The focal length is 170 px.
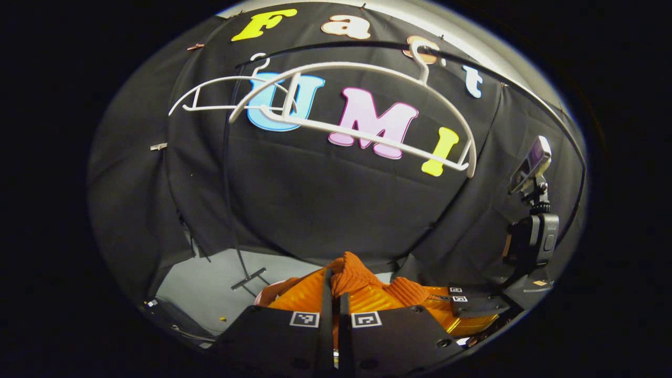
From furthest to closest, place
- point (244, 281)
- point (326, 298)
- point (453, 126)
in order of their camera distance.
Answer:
1. point (244, 281)
2. point (453, 126)
3. point (326, 298)

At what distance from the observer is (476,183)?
0.454m

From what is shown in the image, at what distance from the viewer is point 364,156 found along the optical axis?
58.0 centimetres

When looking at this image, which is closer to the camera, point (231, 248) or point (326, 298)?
point (326, 298)

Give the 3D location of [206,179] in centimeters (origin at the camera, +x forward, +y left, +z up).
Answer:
(63.4, 61.9, 7.1)

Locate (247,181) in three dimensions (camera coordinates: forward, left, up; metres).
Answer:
(0.631, 0.365, 0.052)

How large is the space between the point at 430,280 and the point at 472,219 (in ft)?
1.259

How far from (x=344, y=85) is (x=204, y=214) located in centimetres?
89.1

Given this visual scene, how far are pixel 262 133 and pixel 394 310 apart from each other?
63.3 cm

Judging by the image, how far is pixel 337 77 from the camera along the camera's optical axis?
0.424 meters

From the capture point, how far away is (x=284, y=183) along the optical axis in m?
0.640

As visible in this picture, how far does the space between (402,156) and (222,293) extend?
3.425 ft

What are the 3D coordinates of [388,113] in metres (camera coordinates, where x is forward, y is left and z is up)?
(0.512, -0.188, 0.318)

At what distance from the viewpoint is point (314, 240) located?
2.667 ft

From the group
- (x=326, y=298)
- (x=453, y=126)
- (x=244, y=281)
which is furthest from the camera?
(x=244, y=281)

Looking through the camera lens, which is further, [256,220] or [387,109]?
[256,220]

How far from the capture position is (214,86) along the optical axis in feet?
1.282

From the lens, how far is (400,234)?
69.7 cm

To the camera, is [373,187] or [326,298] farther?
[373,187]

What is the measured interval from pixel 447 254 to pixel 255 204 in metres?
0.878

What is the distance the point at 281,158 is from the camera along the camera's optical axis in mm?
580

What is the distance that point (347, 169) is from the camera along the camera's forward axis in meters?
0.611

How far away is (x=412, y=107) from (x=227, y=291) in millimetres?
1194
